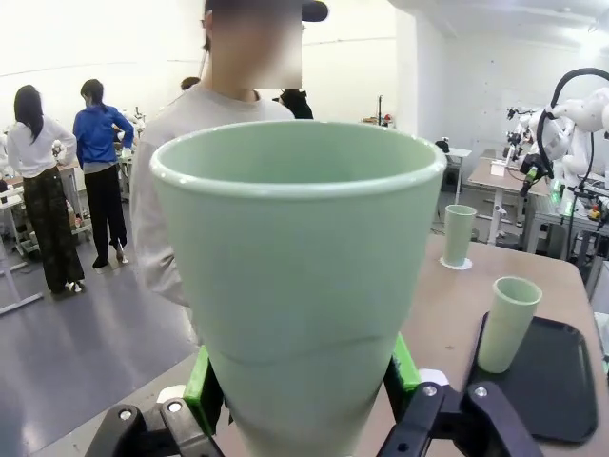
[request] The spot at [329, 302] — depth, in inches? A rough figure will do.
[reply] 3 in.
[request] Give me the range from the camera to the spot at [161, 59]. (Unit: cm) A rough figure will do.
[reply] 538 cm.
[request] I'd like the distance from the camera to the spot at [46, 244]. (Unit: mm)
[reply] 2093 mm.
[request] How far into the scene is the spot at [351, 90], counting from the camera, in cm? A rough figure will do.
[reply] 480 cm.
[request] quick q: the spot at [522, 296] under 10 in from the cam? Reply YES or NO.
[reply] NO.
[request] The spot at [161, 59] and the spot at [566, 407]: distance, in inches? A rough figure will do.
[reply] 268 in.
